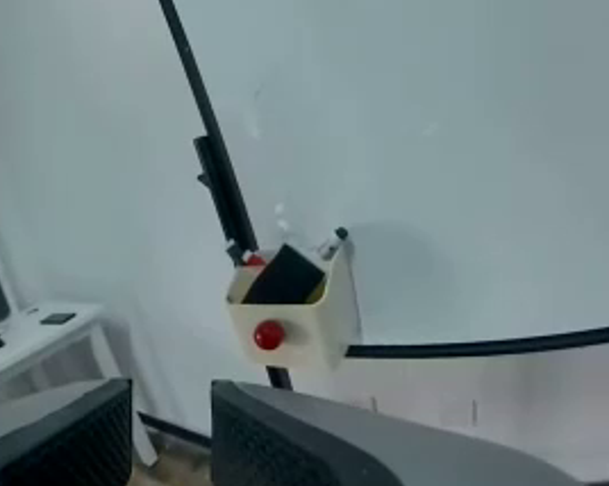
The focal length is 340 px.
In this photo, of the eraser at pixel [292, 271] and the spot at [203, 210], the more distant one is the spot at [203, 210].
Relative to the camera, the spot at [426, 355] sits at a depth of 16.5 in.
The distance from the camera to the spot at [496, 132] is 12.2 in.
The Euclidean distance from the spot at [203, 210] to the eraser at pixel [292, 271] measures 24.3 in.
